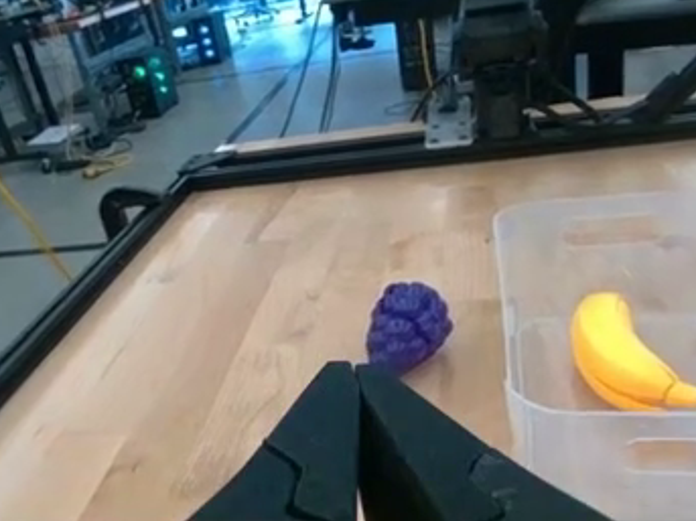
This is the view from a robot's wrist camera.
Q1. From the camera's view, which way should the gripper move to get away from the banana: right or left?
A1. left

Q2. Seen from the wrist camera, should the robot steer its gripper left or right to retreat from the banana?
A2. left

